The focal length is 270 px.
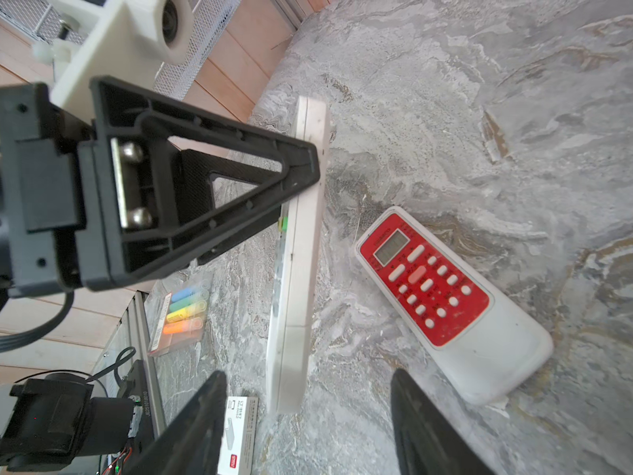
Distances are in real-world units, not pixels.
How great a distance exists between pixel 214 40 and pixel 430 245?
20.47 inches

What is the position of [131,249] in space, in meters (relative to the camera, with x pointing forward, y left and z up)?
(0.087, 0.062, -0.004)

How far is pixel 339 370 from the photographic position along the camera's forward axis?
21.6cm

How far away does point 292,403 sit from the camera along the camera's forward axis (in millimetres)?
113

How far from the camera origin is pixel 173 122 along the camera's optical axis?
93 mm

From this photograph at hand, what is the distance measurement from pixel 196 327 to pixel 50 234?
0.324 meters

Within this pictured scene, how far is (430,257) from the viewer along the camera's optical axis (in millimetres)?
186

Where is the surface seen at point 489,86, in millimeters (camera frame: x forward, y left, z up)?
(229, -146, 120)

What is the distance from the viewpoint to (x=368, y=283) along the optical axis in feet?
0.758

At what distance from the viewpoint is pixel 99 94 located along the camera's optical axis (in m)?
0.084

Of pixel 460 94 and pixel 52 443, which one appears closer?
pixel 460 94

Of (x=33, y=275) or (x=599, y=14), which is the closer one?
(x=33, y=275)

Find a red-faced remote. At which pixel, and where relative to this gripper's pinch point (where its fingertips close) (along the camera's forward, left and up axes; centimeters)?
[438,296], offset (7.8, -8.3, 1.3)

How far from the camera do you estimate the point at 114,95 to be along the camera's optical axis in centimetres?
8.8

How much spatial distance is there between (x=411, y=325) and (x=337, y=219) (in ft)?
0.443

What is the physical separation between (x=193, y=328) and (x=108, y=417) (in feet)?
0.466

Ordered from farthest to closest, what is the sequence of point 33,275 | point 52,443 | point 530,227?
point 52,443
point 530,227
point 33,275

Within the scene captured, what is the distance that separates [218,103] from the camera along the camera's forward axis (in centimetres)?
61.5
